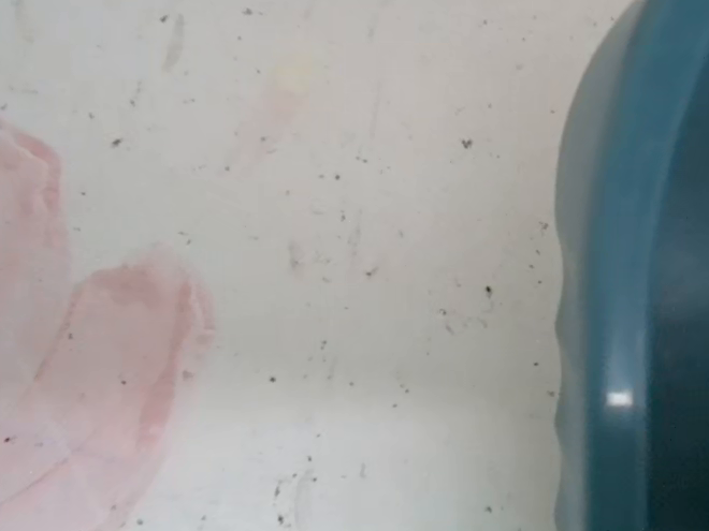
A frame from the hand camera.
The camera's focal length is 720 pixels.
The range from the camera to pixel 399,252 is 19 centimetres.
The range from the camera to pixel 430,33 is 19 centimetres.
The range from the camera to pixel 636,347 is 6 centimetres.
The range from the camera to pixel 686,73 is 6 centimetres.
The range from the camera to pixel 602,265 is 6 centimetres.
The range from the camera to pixel 279,291 is 19 centimetres.
Looking through the camera, pixel 3,453 is about 20 centimetres away.
